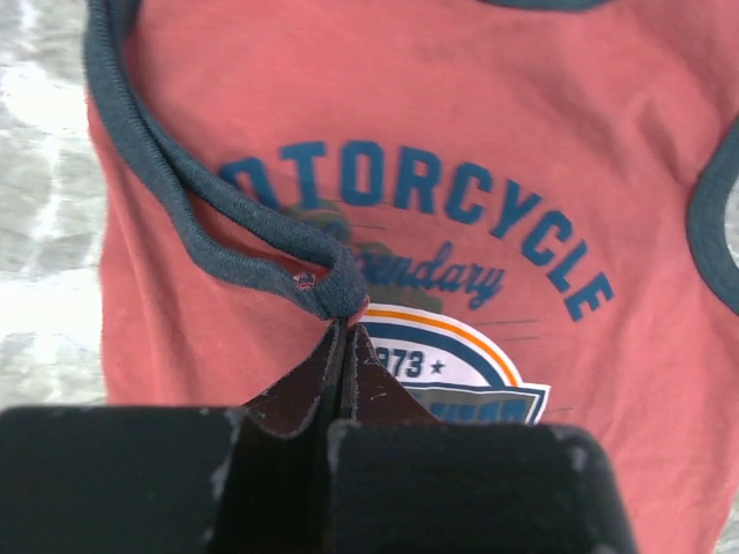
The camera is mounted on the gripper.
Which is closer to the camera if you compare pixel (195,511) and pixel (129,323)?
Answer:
Going with pixel (195,511).
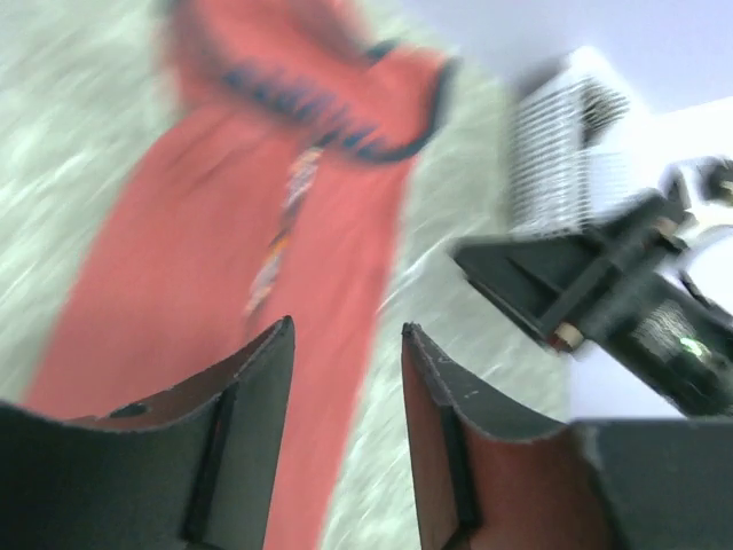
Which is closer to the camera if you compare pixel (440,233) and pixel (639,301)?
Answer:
Going with pixel (639,301).
